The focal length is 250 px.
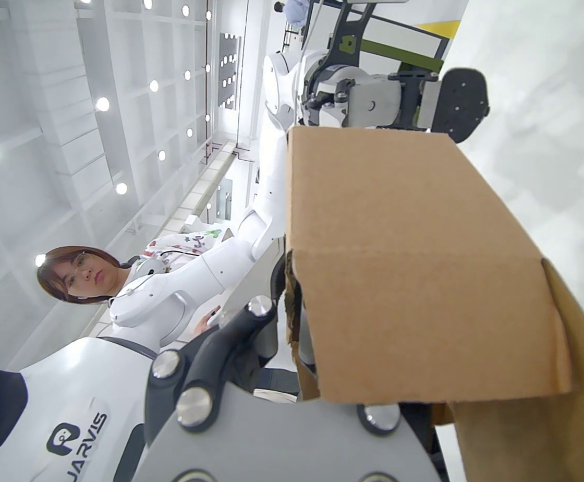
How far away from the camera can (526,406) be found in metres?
0.061

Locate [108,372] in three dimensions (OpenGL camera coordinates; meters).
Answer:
(-0.251, -0.179, -0.334)

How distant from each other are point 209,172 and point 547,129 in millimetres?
6954

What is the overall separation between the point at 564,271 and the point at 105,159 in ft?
18.961

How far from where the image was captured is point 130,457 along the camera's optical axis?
11.08 inches

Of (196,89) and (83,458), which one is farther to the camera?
(196,89)

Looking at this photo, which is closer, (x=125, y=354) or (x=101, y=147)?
(x=125, y=354)

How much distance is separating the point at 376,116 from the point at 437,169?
15.3cm

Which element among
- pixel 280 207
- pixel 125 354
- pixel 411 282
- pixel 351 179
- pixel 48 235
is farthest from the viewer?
pixel 48 235

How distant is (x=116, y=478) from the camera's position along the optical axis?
261 millimetres

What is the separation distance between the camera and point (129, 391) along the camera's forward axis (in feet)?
1.056

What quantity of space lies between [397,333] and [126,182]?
6.120 m

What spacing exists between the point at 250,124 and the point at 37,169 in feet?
14.206

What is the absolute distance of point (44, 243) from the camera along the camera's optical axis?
373.9 cm

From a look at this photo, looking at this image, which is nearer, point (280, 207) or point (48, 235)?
point (280, 207)

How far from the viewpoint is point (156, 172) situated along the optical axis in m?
5.619

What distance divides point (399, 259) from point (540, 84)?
13.24 inches

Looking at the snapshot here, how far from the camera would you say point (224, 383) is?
0.211 feet

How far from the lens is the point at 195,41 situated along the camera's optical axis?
536.0cm

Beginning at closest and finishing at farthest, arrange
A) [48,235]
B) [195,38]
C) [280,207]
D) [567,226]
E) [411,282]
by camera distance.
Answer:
[411,282] < [567,226] < [280,207] < [48,235] < [195,38]

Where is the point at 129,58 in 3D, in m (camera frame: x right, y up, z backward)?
(-2.848, 3.180, -4.054)

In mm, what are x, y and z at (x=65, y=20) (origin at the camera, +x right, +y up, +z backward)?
(-3310, 3191, -3154)

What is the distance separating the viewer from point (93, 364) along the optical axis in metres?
0.343
